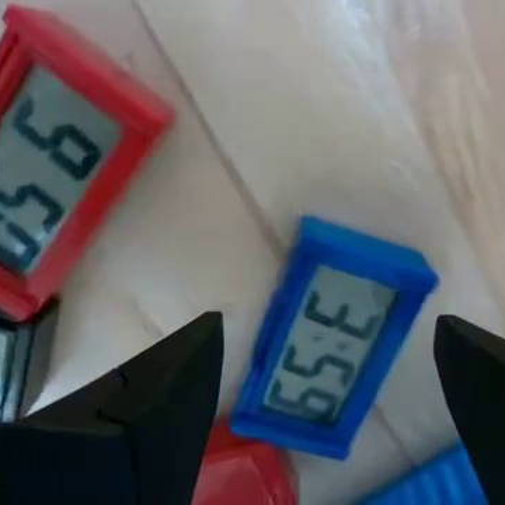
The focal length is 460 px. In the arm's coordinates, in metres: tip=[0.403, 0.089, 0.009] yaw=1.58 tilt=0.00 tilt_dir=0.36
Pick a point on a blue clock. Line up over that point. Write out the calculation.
Blue clock: at (361, 281)
Spot straight below the gripper: (329, 314)
Offset right in the picture ~ 0.007 m
Offset up in the picture ~ 0.010 m
Picture right, in the arm's axes = (cos(yaw), sin(yaw)) = (cos(1.58), sin(1.58)) = (-0.009, 1.000)
Picture up, in the arm's axes = (-sin(yaw), cos(yaw)) = (-1.000, -0.009)
Move = offset right * picture right + offset up * picture up = 0.007 * (-0.009, 1.000) + 0.010 * (-1.000, -0.009) = (-0.010, 0.007) m
Target = tip + move = (0.403, 0.089) + (-0.010, 0.007) = (0.393, 0.096) m
Distance to move = sqrt((-0.010)**2 + 0.007**2) = 0.012 m
Lined up before the move (within 0.02 m)? 0.012 < 0.02, so yes
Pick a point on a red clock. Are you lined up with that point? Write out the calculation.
Red clock: at (11, 208)
Spot straight below the gripper: (329, 314)
Offset right in the picture ~ -0.076 m
Offset up in the picture ~ 0.029 m
Picture right, in the arm's axes = (cos(yaw), sin(yaw)) = (cos(1.58), sin(1.58)) = (-0.009, 1.000)
Picture up, in the arm's axes = (-sin(yaw), cos(yaw)) = (-1.000, -0.009)
Move = offset right * picture right + offset up * picture up = -0.076 * (-0.009, 1.000) + 0.029 * (-1.000, -0.009) = (-0.028, -0.076) m
Target = tip + move = (0.403, 0.089) + (-0.028, -0.076) = (0.375, 0.013) m
Distance to move = sqrt((-0.028)**2 + (-0.076)**2) = 0.081 m
Lined up (within 0.02 m)? 0.081 >= 0.02, so no
